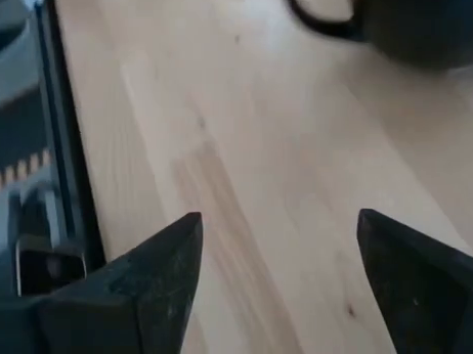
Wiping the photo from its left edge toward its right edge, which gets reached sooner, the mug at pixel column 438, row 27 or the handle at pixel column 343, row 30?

The handle.

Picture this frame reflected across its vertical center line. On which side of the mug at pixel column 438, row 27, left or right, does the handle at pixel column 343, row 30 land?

Right.

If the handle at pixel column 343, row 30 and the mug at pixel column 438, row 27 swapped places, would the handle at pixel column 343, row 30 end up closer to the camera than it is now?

Yes.

